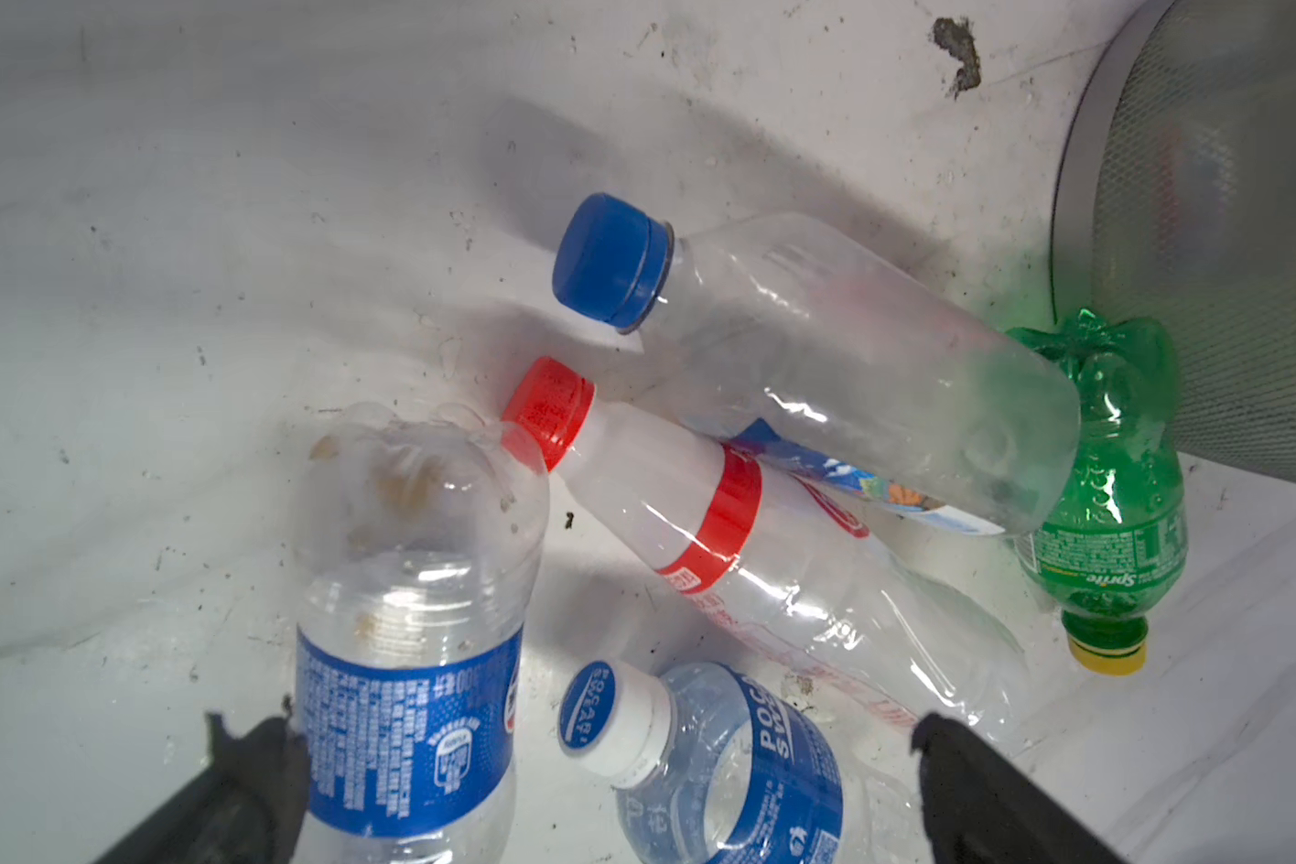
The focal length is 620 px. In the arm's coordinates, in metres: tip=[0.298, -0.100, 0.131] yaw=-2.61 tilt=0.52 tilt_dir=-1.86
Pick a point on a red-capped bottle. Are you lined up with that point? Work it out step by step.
Red-capped bottle: pixel (704, 520)
Where the gripper would land: (524, 597)
Gap right in the picture ≈ 0.057 m
Gap up in the picture ≈ 0.008 m
Picture right, in the arm's axes = (cos(yaw), sin(yaw)) = (cos(-2.61), sin(-2.61)) = (-0.862, -0.507)
Picture up, in the arm's axes = (-sin(yaw), cos(yaw)) = (0.507, -0.862)
Move = gap right × picture right + gap up × picture up = 0.057 × (-0.862, -0.507) + 0.008 × (0.507, -0.862) = (-0.045, -0.036) m
Target = tip + move = (0.298, -0.100) + (-0.045, -0.036) = (0.253, -0.136) m
Length of the move = √((-0.045)² + (-0.036)²) = 0.058 m
Lined up (within 0.02 m)? 0.058 ≥ 0.02, so no
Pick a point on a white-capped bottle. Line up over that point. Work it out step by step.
White-capped bottle: pixel (743, 796)
Where the gripper would land: (524, 597)
Gap right in the picture ≈ 0.067 m
Gap up in the picture ≈ -0.071 m
Picture right, in the arm's axes = (cos(yaw), sin(yaw)) = (cos(-2.61), sin(-2.61)) = (-0.862, -0.507)
Picture up, in the arm's axes = (-sin(yaw), cos(yaw)) = (0.507, -0.862)
Move = gap right × picture right + gap up × picture up = 0.067 × (-0.862, -0.507) + (-0.071) × (0.507, -0.862) = (-0.094, 0.027) m
Target = tip + move = (0.298, -0.100) + (-0.094, 0.027) = (0.204, -0.073) m
Length of the move = √((-0.094)² + 0.027²) = 0.098 m
Lined up before moving (within 0.02 m)? 0.098 ≥ 0.02, so no
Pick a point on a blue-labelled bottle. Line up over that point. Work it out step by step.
Blue-labelled bottle: pixel (409, 625)
Where the gripper would land: (524, 597)
Gap right in the picture ≈ -0.026 m
Gap up in the picture ≈ 0.000 m
Picture right, in the arm's axes = (cos(yaw), sin(yaw)) = (cos(-2.61), sin(-2.61)) = (-0.862, -0.507)
Picture up, in the arm's axes = (-sin(yaw), cos(yaw)) = (0.507, -0.862)
Move = gap right × picture right + gap up × picture up = -0.026 × (-0.862, -0.507) + 0.000 × (0.507, -0.862) = (0.022, 0.013) m
Target = tip + move = (0.298, -0.100) + (0.022, 0.013) = (0.320, -0.087) m
Length of the move = √(0.022² + 0.013²) = 0.026 m
Lined up before moving (within 0.02 m)? 0.026 ≥ 0.02, so no
